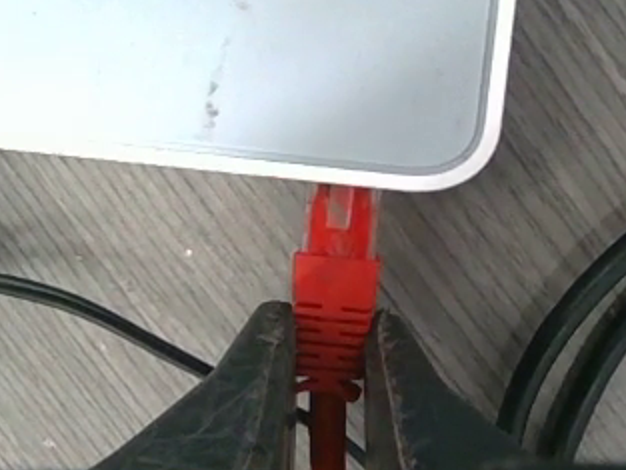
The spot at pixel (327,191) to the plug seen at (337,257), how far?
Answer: 1.0 cm
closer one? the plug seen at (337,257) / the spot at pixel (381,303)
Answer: the plug seen at (337,257)
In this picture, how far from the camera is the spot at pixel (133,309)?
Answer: 16.5 cm
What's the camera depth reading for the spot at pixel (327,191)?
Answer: 13.3 cm
